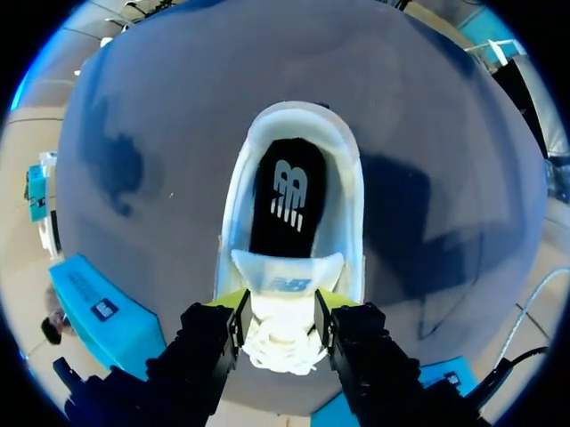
> How much more distant from the viewpoint is the surface at (349, 100) than the surface at (337, 343) (inches)? Round it.
4 inches
> What's the range from the camera to the table near (134, 134) (inches)? Round it.
8 inches
> For the surface at (175, 141) and the surface at (346, 167), how much farther from the camera is the first (inches)? Round it.
4 inches
> Distance from the table near (134, 134) to the surface at (349, 100) (inches)? Round it.
12 inches
